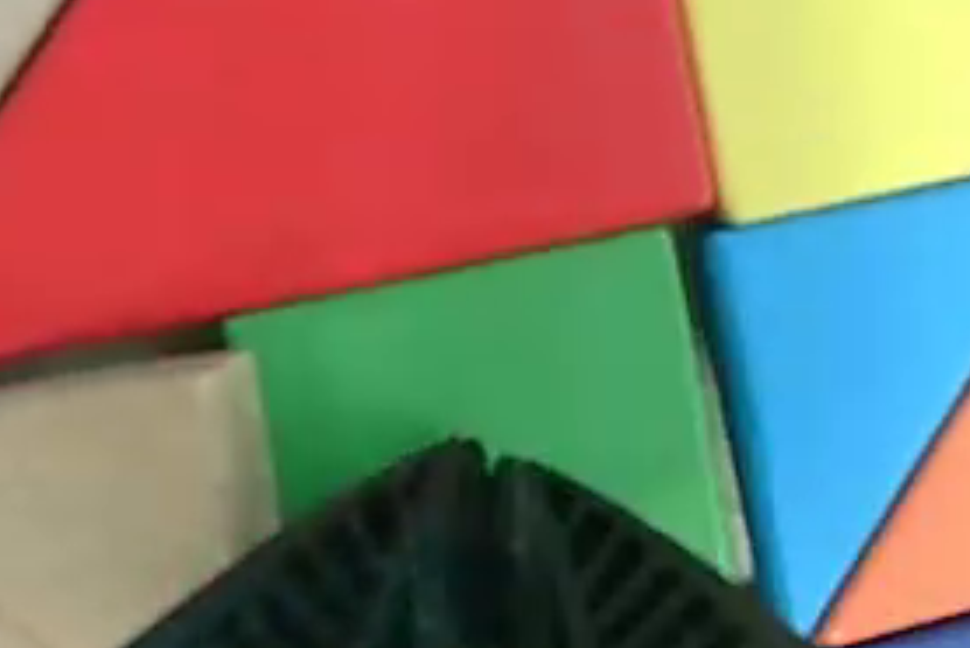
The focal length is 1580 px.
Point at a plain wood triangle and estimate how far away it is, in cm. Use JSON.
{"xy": [64, 478], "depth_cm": 12.1}
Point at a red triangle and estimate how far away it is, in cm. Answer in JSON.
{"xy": [379, 26], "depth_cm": 11.9}
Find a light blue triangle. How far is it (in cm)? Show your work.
Position in the image: (884, 355)
Opposite edges: (705, 240), (957, 398)
Size in the image = sqrt((957 - 705)^2 + (398 - 240)^2) = 297 px
Physical size: about 2.4 cm
Depth = focal length * physical size / size in the image = 1580 * 2.4 / 297 = 12.8 cm
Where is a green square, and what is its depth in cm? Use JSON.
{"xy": [485, 355], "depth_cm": 12.2}
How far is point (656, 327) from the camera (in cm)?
12.4
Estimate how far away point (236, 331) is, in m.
0.120
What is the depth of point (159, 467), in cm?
12.2
